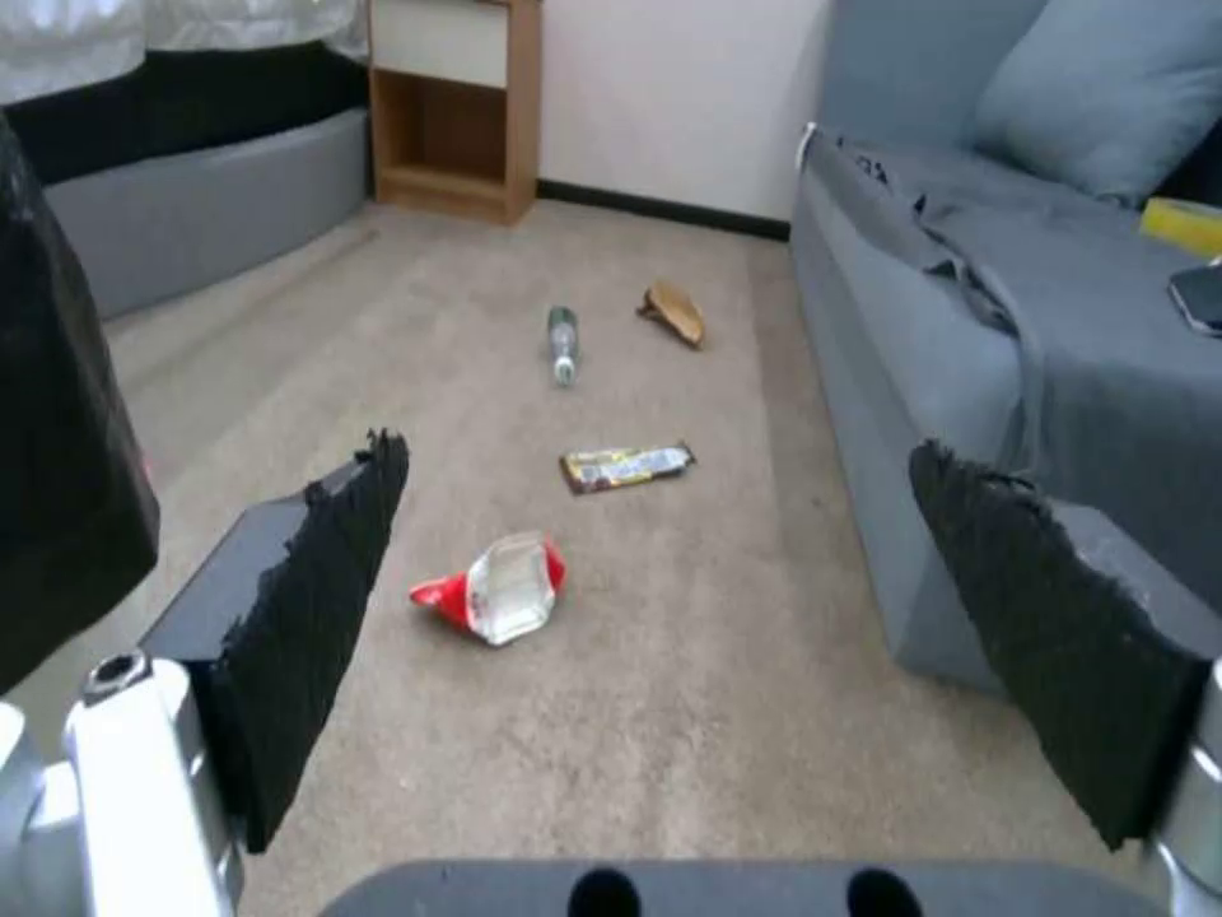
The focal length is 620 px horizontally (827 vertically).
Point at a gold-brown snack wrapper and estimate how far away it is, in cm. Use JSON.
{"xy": [626, 468], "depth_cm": 90.2}
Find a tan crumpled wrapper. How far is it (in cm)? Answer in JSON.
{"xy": [674, 312], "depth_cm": 127.6}
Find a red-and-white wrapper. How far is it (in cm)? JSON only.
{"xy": [495, 589], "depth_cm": 63.7}
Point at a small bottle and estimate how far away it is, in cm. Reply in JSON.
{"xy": [563, 344], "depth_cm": 110.3}
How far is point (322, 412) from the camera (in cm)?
93.4
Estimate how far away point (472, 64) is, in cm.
160.6
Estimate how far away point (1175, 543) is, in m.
0.508
